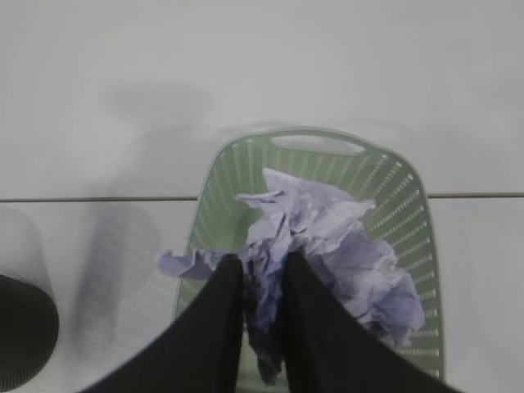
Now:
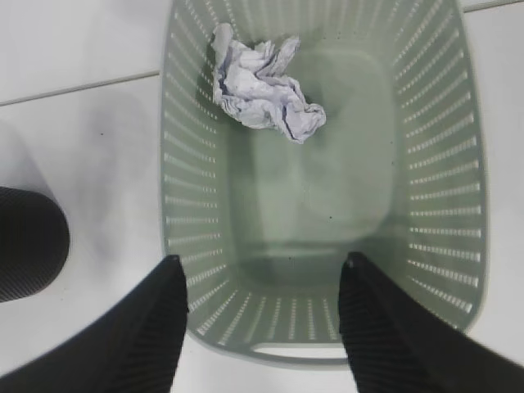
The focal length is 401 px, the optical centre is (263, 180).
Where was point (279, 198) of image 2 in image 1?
hidden
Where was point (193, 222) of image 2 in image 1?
hidden
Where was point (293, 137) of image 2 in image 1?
hidden
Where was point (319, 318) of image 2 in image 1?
out of view
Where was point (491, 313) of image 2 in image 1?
out of view
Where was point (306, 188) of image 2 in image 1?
hidden
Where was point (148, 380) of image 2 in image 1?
on the gripper
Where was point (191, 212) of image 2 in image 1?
hidden
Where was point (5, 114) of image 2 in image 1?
[27, 209]
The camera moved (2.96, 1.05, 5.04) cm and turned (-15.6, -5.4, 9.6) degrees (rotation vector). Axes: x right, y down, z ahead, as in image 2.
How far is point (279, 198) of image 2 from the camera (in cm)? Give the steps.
Same point in image 1: hidden, so can't triangulate
Depth by eye ≈ 28.6 cm
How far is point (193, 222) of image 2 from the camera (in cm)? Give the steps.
Same point in image 1: hidden, so can't triangulate
Depth by eye ≈ 23.7 cm
